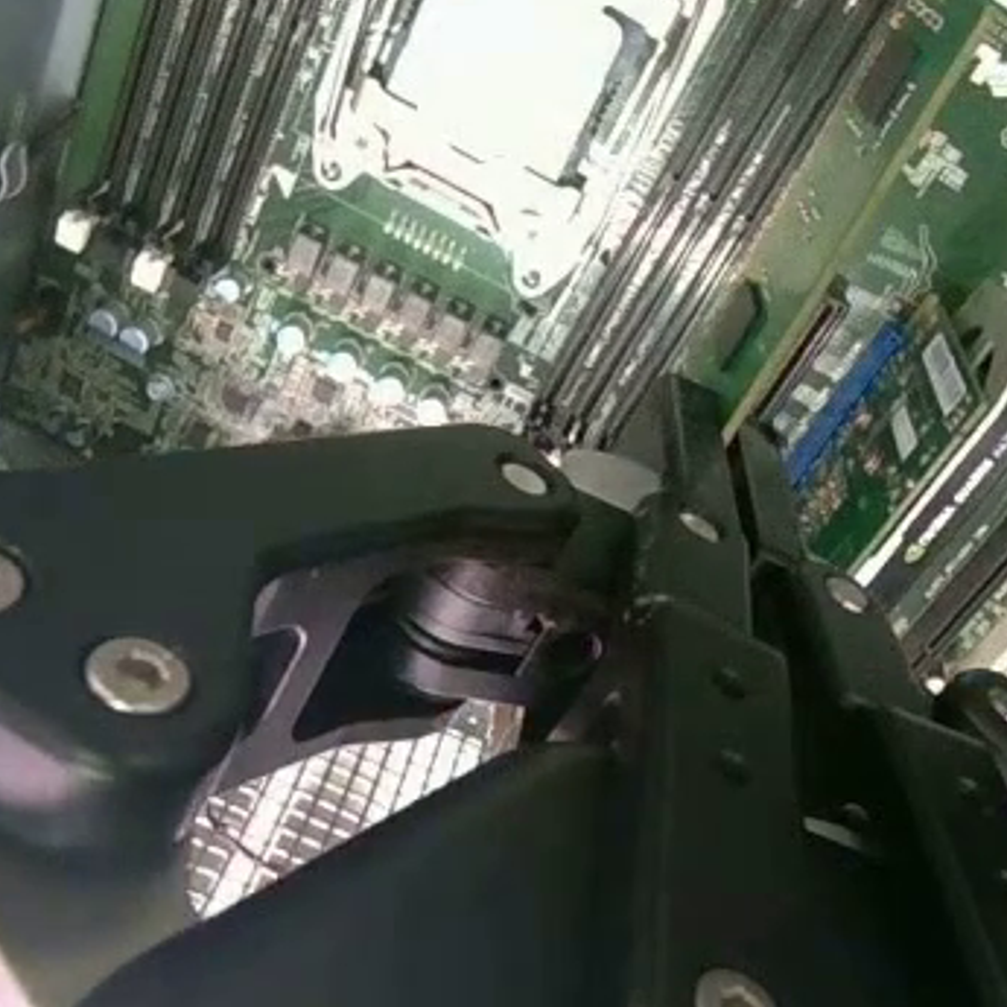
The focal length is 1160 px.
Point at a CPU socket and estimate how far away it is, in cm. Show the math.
Pixel: (526, 21)
Edge pixels: (345, 6), (673, 112)
Size in pixels = √((673 - 345)² + (112 - 6)²) = 345 px
Real size ≈ 7.9 cm
Distance = focal length × real size / size in pixels = 1160 × 7.9 / 345 = 26.6 cm
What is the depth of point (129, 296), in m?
0.310
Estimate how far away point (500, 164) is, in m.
0.276
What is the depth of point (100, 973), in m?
0.067
